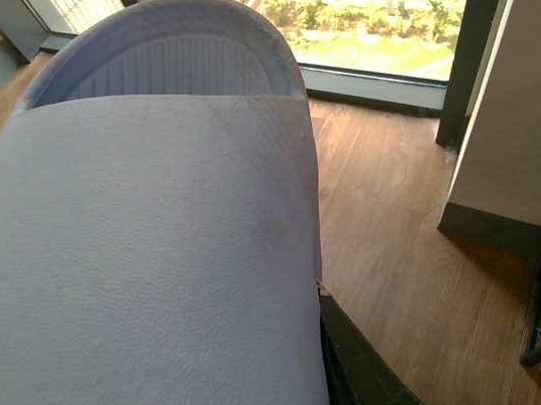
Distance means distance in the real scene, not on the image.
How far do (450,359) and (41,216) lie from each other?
2.522 ft

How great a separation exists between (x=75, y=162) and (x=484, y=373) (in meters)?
0.780

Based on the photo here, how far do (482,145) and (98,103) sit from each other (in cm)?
65.7

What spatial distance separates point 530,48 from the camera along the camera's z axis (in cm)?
48.2

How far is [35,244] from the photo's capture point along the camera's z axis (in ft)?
0.216

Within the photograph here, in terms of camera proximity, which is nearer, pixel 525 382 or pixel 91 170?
pixel 91 170

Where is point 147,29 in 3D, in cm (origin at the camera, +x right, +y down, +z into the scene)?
(-3.1, -4.4, 10.1)

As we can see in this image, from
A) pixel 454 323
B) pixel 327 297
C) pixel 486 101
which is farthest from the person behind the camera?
pixel 454 323

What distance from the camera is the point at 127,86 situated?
0.339ft

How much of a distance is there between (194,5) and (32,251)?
0.231 feet

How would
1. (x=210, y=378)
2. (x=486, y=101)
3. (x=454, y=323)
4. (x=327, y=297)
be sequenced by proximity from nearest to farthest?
(x=210, y=378) → (x=327, y=297) → (x=486, y=101) → (x=454, y=323)

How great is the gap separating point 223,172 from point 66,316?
0.035 meters

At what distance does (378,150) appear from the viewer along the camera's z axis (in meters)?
0.975

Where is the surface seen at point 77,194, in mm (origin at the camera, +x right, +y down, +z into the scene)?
(-34, -1, 68)

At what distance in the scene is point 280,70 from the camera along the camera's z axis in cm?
9.7

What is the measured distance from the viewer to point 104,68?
0.102 metres

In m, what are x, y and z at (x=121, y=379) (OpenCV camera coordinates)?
(-0.022, 0.026, 0.057)

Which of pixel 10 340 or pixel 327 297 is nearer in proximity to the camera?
pixel 10 340

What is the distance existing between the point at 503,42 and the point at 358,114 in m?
0.557

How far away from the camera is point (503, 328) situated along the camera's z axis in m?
0.704

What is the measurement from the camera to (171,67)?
105 mm

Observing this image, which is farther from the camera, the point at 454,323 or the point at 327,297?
the point at 454,323

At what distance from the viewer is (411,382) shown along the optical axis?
0.685 m
